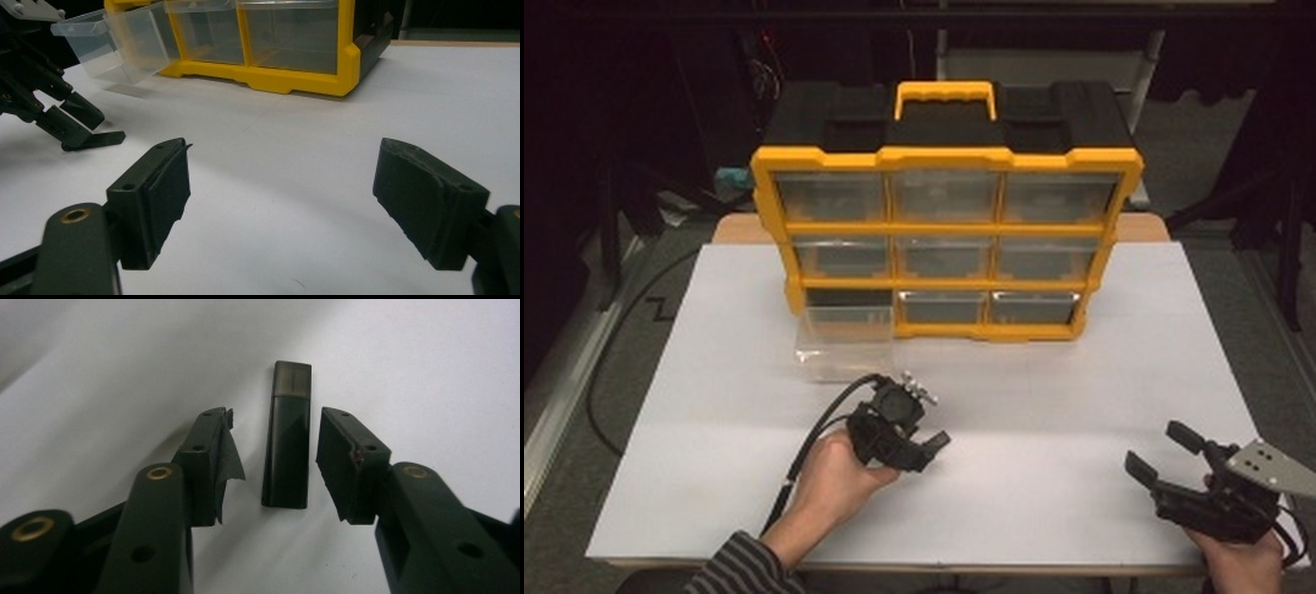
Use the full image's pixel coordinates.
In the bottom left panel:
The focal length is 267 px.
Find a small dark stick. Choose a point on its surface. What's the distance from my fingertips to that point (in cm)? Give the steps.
Where the fingertips would meet: pixel (272, 435), depth ≈ 10.8 cm
Small dark stick: pixel (286, 440), depth ≈ 11.0 cm
Ahead = object depth - fingertip depth = 11.0 - 10.8 = 0.2 cm
Right of the fingertips ≈ 0.6 cm
Down from the fingertips ≈ 0.2 cm
Distance = sqrt(ahead^2 + right^2 + down^2) = sqrt(0.2^2 + 0.6^2 + 0.2^2) = 0.7 cm
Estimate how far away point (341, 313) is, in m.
0.128
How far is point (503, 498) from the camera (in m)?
0.128
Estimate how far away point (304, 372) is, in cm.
11.4
